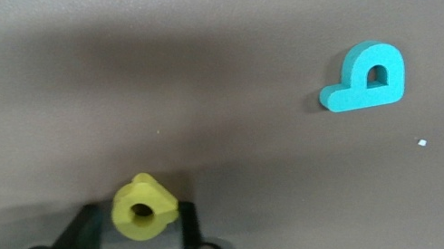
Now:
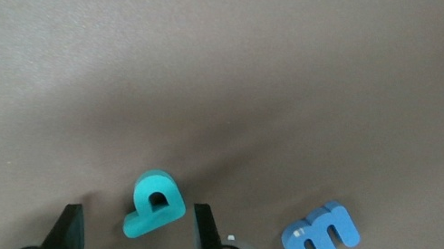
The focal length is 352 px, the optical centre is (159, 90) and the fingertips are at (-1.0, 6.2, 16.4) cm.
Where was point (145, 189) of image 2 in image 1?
[366, 60]
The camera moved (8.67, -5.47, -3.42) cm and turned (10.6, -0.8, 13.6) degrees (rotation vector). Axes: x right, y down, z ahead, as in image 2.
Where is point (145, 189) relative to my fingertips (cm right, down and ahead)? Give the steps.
In image 1: (366, 60)
Lens distortion: small
With the camera's turn undone = (366, 60) rotated by (-10.6, 0.8, -13.6) degrees = (365, 76)
Parallax in x = 365 - 145 = 220 px
Pixels from centre = 365 - 159 = 206 px
Depth = (focal length * move right - pixels from centre * move ahead) / parallax = (352 * 8.67 - 206 * (-3.42)) / 220 = (3051.84 - (-704.52)) / 220 = 3756.36 / 220 = 17.1 cm
Right of the camera = (x - centre x) * depth / focal length = (145 - 159) * 17.1 / 352 = -0.7 cm
Down from the camera = (y - centre y) * depth / focal length = (189 - 90) * 17.1 / 352 = 4.8 cm
From the fingertips = (right, down, depth) - fingertips = (-0.7, 4.8, 17.1) - (-1.0, 6.2, 16.4) = (0.3, -1.4, 0.7) cm
Is that point where the fingertips would close? maybe
